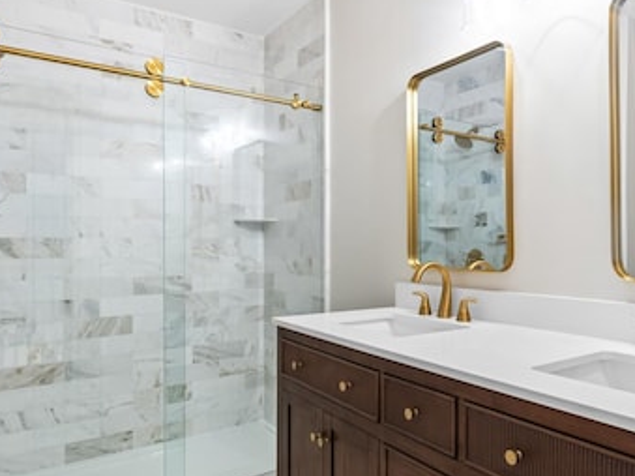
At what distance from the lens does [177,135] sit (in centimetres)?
245

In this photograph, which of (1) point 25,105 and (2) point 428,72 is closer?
(2) point 428,72

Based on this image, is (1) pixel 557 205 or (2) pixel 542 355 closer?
(2) pixel 542 355

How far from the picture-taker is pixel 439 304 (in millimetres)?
1899

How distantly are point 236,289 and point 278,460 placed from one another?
1.24 meters

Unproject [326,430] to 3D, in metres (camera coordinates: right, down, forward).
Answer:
(0.04, 0.57, 1.55)

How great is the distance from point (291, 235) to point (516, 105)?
1.51 m

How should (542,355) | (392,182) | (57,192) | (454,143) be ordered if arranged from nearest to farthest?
(542,355) → (454,143) → (392,182) → (57,192)

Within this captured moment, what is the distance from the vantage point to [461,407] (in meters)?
1.05

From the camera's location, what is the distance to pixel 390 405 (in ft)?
4.20

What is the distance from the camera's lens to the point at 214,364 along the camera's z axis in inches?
110

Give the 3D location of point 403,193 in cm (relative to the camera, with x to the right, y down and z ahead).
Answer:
(37, -18, 219)

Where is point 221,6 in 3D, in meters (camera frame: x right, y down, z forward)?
(-0.50, -1.27, 3.05)

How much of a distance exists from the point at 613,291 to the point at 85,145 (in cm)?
253

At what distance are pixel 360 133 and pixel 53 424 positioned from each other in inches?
80.6

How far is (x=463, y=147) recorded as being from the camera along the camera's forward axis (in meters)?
1.88

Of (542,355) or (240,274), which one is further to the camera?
(240,274)

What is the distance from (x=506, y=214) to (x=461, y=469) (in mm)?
890

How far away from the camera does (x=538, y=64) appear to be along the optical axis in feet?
5.14

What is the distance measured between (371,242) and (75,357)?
1.60 metres

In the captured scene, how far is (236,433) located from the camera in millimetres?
2813

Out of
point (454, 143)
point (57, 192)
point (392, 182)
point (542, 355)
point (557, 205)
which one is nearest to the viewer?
point (542, 355)

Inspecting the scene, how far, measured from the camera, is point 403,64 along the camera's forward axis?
2193 mm
